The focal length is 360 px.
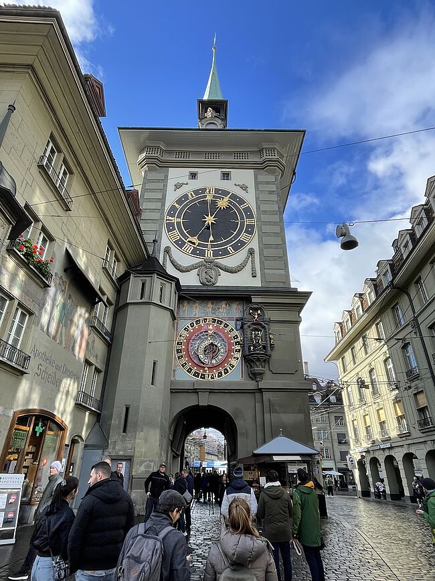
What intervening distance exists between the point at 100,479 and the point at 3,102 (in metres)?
11.2

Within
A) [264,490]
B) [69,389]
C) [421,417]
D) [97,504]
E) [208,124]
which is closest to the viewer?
[97,504]

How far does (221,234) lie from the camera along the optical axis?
74.4ft

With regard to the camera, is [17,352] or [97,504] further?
[17,352]

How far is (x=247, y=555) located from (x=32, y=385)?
9597 millimetres

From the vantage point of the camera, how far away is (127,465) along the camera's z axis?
46.0ft

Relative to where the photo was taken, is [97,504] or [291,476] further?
[291,476]

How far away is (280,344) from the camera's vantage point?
18.9 m

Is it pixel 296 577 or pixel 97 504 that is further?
pixel 296 577

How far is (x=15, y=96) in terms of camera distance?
34.6 feet

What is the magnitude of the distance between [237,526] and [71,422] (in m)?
11.7

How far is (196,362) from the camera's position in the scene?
737 inches

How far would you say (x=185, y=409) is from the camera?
1767cm

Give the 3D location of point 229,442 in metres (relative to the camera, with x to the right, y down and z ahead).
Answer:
(0.68, 8.36, 19.72)

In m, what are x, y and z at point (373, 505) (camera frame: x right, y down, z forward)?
(9.72, 13.42, 22.39)

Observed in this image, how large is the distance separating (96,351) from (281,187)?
20.0 m

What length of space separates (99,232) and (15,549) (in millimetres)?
11910

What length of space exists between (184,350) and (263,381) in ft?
14.4

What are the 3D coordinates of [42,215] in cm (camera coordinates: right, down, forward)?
(-565, -242, 1158)

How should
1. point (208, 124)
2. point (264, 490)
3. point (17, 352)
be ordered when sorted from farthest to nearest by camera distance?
point (208, 124)
point (17, 352)
point (264, 490)

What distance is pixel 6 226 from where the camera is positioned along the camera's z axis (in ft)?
28.6

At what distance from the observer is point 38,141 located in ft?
37.9

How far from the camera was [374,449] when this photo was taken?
3038 centimetres
